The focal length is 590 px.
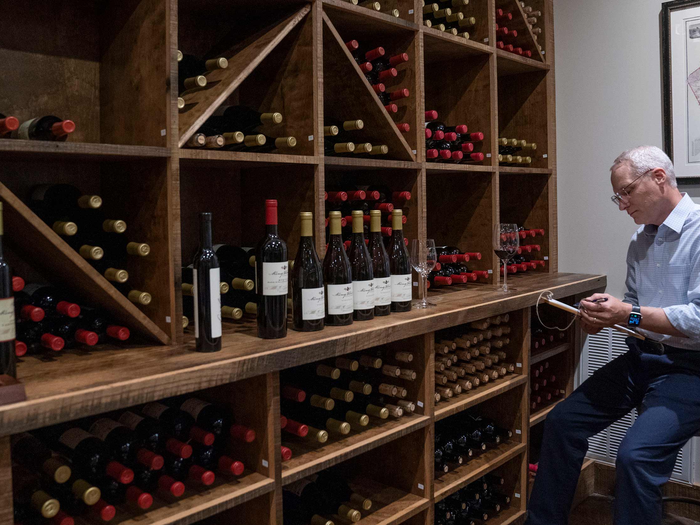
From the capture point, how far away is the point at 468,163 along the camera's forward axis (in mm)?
2712

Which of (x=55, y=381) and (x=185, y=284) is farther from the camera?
(x=185, y=284)

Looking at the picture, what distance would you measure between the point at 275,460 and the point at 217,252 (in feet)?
2.55

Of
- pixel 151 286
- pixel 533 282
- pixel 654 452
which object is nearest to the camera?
pixel 151 286

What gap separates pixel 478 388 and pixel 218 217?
1248 mm

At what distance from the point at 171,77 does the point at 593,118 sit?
237 cm

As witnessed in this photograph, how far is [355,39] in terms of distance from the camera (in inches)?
96.7

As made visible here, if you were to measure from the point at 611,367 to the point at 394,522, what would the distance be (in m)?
1.17

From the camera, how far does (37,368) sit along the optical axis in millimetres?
1378

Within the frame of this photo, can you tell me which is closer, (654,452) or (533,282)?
(654,452)

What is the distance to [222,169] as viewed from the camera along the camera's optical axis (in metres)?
2.19

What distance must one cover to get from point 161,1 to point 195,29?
0.52 metres

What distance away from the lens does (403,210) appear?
2.39 metres

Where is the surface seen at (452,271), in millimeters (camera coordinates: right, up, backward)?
(468, -39, -2692)

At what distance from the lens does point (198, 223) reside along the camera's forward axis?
7.01 ft

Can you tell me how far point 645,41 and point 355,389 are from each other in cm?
232

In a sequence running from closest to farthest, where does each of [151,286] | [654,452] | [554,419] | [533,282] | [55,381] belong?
[55,381] → [151,286] → [654,452] → [554,419] → [533,282]

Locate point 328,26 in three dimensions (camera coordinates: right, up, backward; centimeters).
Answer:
(-7, 78, -195)

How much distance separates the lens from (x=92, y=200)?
1.48 m

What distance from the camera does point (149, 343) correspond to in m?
1.63

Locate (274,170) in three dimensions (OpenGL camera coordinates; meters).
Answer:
(-0.27, 0.32, -2.08)

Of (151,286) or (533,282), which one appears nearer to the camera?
(151,286)

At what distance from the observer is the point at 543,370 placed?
10.4 feet
